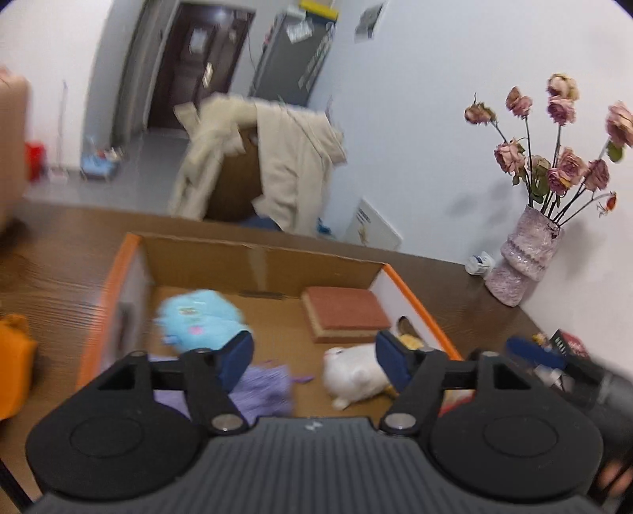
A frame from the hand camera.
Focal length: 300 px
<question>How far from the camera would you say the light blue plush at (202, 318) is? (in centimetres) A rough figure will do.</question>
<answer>25 cm</answer>
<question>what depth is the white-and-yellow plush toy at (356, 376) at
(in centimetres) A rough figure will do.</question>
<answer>25 cm</answer>
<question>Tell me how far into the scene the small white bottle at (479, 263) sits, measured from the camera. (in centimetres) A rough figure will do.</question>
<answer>67 cm</answer>
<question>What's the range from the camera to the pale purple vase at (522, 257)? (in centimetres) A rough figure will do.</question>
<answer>56 cm</answer>
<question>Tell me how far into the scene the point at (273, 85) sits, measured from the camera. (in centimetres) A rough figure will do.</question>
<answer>240 cm</answer>
